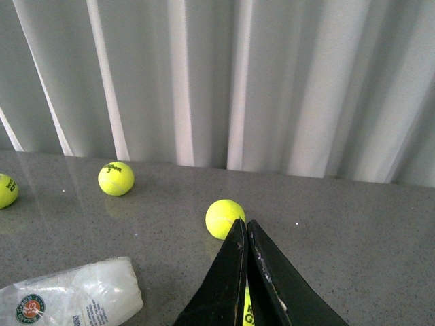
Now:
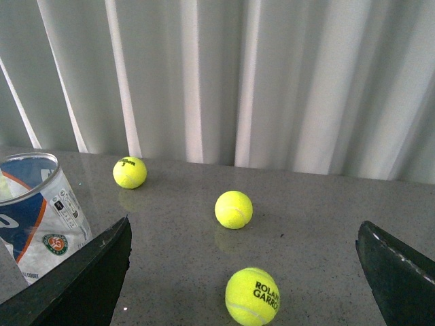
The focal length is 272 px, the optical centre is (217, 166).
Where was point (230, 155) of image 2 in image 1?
[223, 157]
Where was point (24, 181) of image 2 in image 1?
out of view
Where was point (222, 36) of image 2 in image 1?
[212, 33]
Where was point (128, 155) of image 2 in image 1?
[116, 158]
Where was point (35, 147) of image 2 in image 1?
[16, 149]
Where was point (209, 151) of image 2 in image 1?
[200, 153]
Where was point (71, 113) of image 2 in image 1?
[53, 115]
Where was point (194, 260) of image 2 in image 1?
[183, 275]
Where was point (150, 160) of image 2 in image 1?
[139, 163]
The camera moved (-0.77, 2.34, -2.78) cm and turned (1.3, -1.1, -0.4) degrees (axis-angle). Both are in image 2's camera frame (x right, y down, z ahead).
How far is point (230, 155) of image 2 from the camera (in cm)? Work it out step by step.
In image 1: (223, 157)
Lens distortion: small
Without the rotation = (223, 157) rotated by (-1.3, 1.1, 0.4) degrees = (228, 163)
Parallax in y = 163 − 155 = 8 px, too small to triangulate
Depth by eye ≈ 70.3 cm
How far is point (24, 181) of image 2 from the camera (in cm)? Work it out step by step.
In image 1: out of view, so can't triangulate
Depth by eye ≈ 29.3 cm
